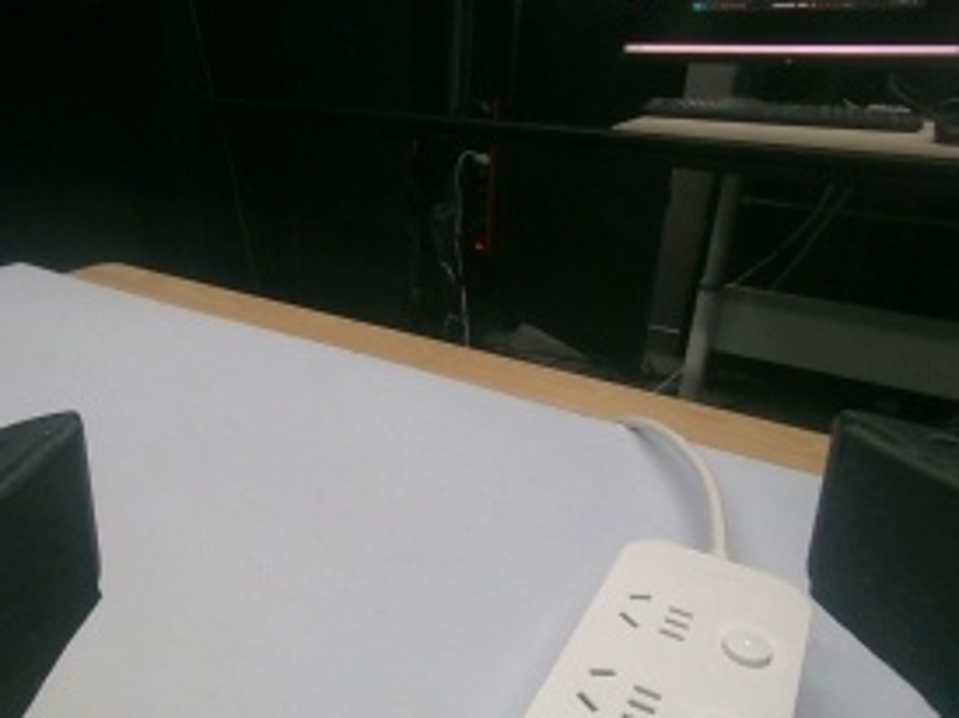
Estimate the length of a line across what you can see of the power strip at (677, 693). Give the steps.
Actual span ≈ 6.9 cm
Edge pixels: (554, 672), (792, 714)
Apparent span = sqrt((792 - 554)^2 + (714 - 672)^2) = 242 px
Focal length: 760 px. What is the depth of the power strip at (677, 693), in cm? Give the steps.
Distance from the camera = focal length * actual span / apparent span = 760 * 6.9 / 242 = 21.7 cm
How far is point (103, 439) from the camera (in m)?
0.430
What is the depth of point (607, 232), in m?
2.100
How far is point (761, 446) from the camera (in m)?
0.461
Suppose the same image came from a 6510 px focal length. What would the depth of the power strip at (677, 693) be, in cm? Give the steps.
Distance from the camera = focal length * actual span / apparent span = 6510 * 6.9 / 242 = 185.6 cm
